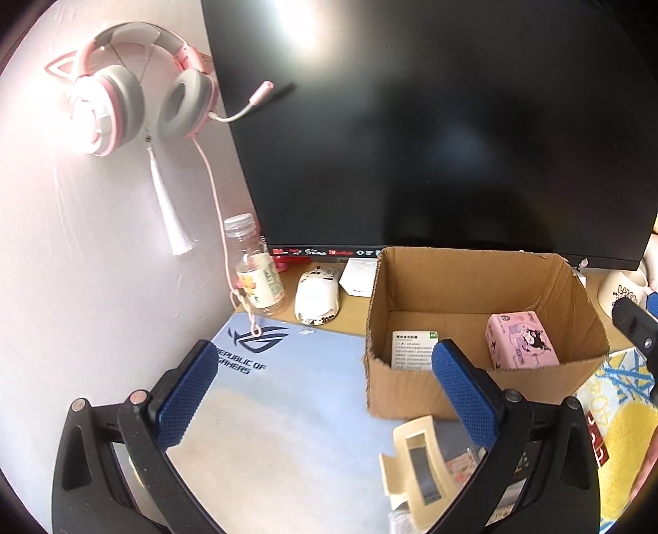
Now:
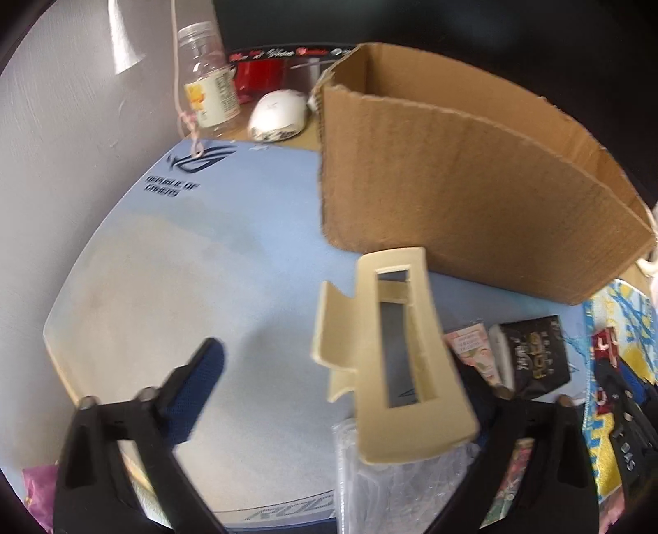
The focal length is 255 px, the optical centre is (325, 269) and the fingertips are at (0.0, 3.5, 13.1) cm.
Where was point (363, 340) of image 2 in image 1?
[407, 478]
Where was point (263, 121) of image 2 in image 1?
[307, 310]
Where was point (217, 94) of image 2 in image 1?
[266, 283]
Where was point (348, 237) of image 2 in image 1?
[384, 414]
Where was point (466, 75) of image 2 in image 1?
[460, 258]
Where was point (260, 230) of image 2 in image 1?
[323, 408]
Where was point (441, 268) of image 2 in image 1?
[443, 420]
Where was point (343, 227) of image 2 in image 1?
[381, 410]
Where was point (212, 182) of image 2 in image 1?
[276, 364]
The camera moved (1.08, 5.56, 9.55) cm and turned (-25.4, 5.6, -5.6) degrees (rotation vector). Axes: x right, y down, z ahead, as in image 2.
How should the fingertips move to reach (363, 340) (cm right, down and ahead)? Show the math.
Match in image 1: (407, 478)
Lens distortion: too large to triangulate
Estimated depth ≈ 9.6 cm
Right of the camera ≈ 1.5 cm
Down from the camera ≈ 2.8 cm
From the fingertips = (right, down, depth) − fingertips = (1.5, 2.8, 9.6) − (0.0, 3.5, 13.1) = (1.5, -0.7, -3.5) cm
Would the fingertips close on that exact spot? maybe
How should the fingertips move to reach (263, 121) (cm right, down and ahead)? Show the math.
Match in image 1: (307, 310)
Lens distortion: too large to triangulate
Estimated depth ≈ 23.2 cm
Right of the camera ≈ -6.6 cm
Down from the camera ≈ -15.8 cm
From the fingertips = (right, down, depth) − fingertips = (-6.6, -15.8, 23.2) − (0.0, 3.5, 13.1) = (-6.6, -19.3, 10.1) cm
Would the fingertips close on that exact spot? no
